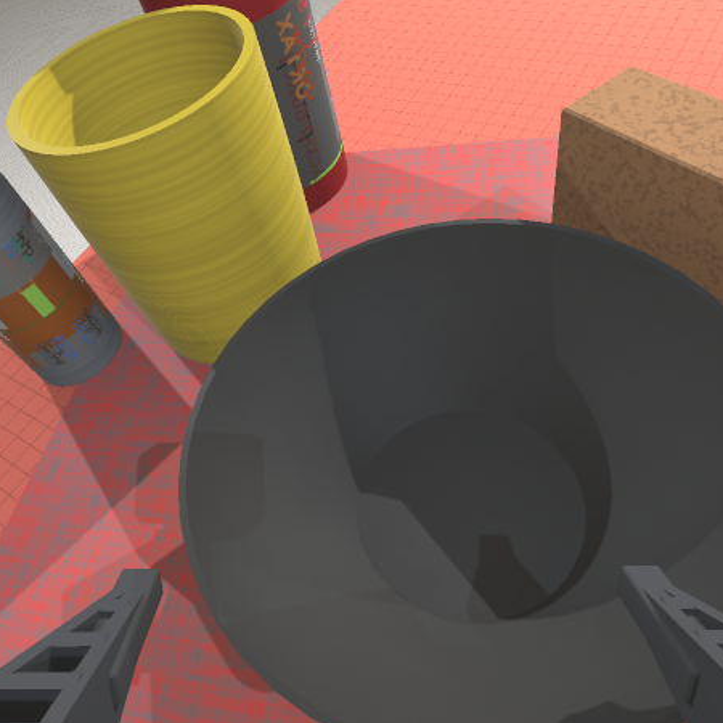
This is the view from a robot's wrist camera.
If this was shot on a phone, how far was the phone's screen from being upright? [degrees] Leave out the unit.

52

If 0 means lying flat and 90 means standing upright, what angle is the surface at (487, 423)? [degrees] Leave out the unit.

0

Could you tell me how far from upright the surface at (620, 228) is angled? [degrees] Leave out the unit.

0

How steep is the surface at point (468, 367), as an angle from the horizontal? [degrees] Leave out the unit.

51

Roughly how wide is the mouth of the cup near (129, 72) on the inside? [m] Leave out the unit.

0.080

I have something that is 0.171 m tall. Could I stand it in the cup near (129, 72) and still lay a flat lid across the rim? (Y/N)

N

